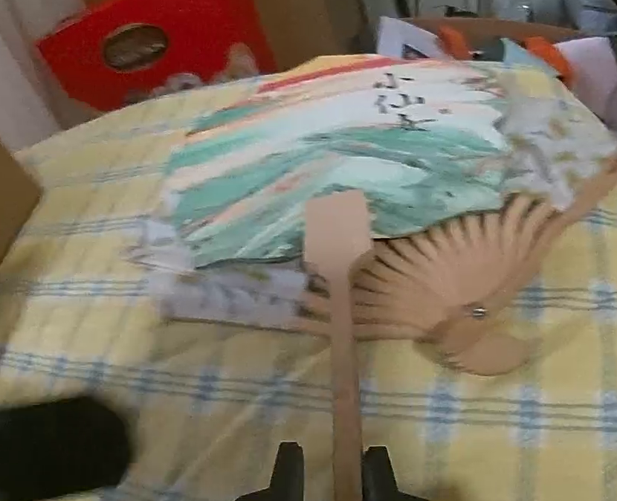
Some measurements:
Taking depth into account, what's the distance between the yellow checked tablecloth at 528,440 and the spread painted fan at 343,172? Give it in cm. No need to be exact.
Answer: About 14 centimeters
Are the camera and the long wooden stick at 346,440 more than 20 centimeters apart? True or false?
Answer: False
What's the depth of the spot at 349,152 in this frame? Give it in cm. No need to be exact.
Answer: About 22 centimeters
The yellow checked tablecloth at 528,440 is how far from the camera? Give it in cm. No need to be exact.
Answer: About 12 centimeters
Measure the straight-line distance from the spot at 416,21 to the long wooden stick at 346,440. Give it in cm. No need to be exact.
Answer: About 66 centimeters
Tell me the distance from the camera to the spread painted fan at 343,172. Give it in cm. No need to be exact.
Answer: About 21 centimeters
